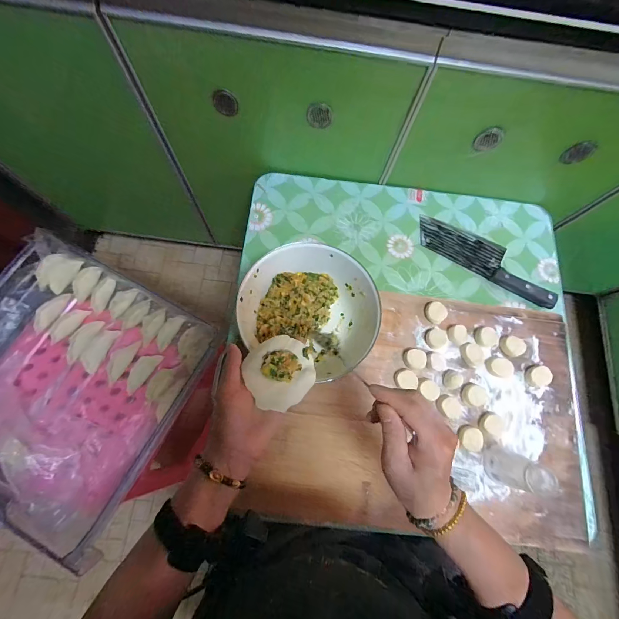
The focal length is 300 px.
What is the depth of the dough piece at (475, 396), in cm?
47.0
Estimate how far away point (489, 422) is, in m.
0.450
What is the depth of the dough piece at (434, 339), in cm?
49.6
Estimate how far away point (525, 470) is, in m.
0.388
